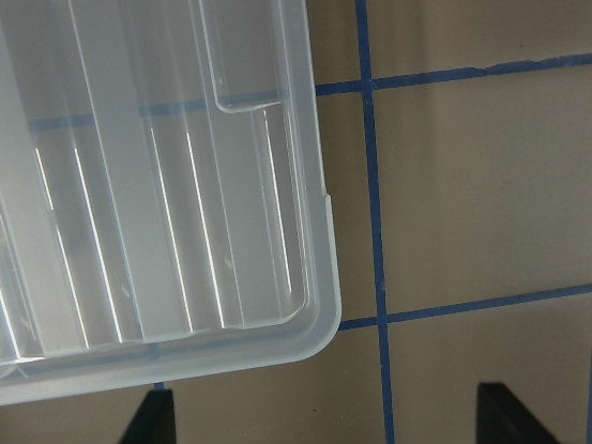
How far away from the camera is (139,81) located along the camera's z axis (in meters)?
0.44

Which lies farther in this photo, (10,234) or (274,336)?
(10,234)

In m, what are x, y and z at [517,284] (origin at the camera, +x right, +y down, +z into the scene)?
(0.233, 0.065, 0.529)

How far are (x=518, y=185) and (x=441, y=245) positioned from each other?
0.10 metres

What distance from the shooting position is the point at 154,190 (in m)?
0.46

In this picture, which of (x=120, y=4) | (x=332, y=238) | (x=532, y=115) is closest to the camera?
(x=332, y=238)

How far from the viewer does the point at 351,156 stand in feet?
1.56

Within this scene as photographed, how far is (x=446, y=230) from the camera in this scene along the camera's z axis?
0.51 meters

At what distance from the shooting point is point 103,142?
0.45 metres

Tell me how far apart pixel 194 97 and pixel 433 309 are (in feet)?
1.06

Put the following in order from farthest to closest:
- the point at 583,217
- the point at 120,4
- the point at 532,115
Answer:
the point at 583,217, the point at 532,115, the point at 120,4

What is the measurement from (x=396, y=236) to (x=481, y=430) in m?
0.36

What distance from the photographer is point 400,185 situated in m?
0.49

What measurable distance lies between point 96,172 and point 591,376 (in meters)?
0.57

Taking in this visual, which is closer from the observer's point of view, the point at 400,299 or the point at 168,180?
the point at 168,180

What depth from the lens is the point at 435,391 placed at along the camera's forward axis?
552 millimetres

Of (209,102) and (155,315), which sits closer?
(209,102)

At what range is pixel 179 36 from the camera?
16.99 inches

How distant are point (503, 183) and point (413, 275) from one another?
0.13 m

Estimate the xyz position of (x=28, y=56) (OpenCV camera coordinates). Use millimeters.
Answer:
(-230, -143, 421)

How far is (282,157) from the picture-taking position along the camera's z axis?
0.47 m

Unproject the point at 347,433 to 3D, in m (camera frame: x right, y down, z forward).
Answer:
(0.057, 0.235, 0.555)

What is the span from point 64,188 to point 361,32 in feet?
1.00
